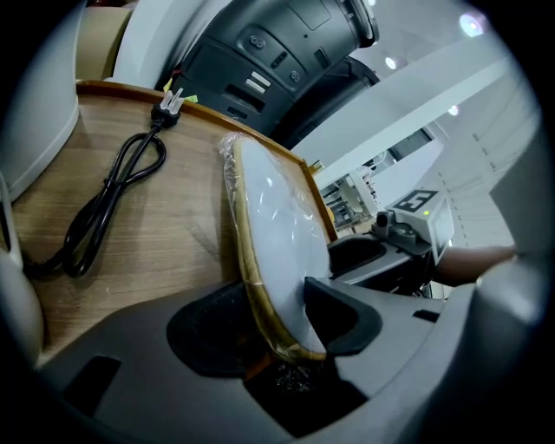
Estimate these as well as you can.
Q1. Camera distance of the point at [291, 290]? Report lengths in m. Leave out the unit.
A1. 0.095

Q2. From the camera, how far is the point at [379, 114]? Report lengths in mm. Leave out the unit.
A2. 394

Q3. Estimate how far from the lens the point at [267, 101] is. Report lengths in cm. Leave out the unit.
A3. 50.1

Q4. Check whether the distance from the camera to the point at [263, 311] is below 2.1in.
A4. No.

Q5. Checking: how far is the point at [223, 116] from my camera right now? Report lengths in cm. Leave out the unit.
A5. 15.9

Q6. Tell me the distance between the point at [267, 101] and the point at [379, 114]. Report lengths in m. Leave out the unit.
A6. 0.521

